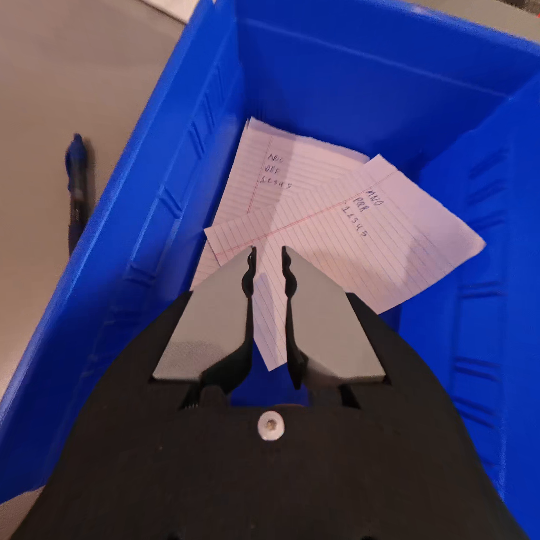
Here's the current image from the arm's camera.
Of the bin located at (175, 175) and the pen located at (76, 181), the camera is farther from the pen.
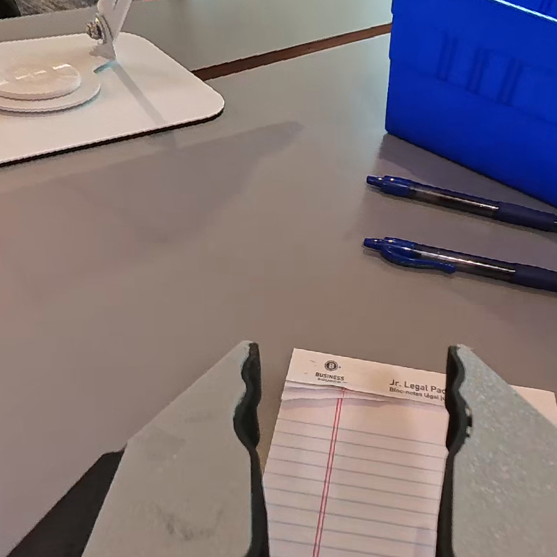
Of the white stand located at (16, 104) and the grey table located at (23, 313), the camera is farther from the white stand.
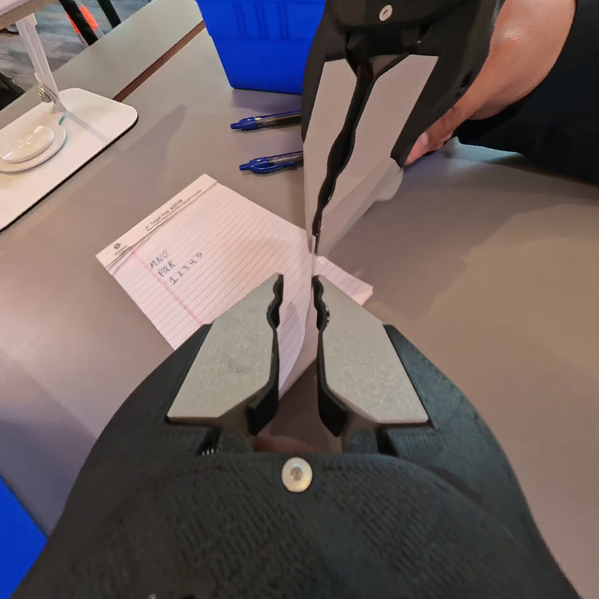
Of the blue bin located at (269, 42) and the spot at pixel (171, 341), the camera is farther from the blue bin located at (269, 42).
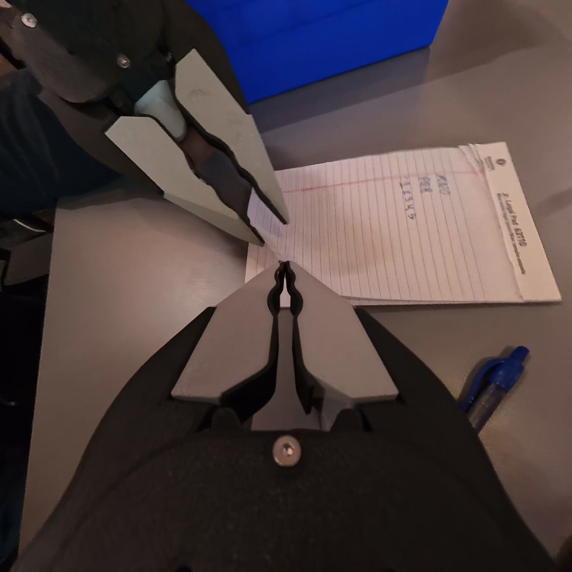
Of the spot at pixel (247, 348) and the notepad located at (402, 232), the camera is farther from the notepad located at (402, 232).
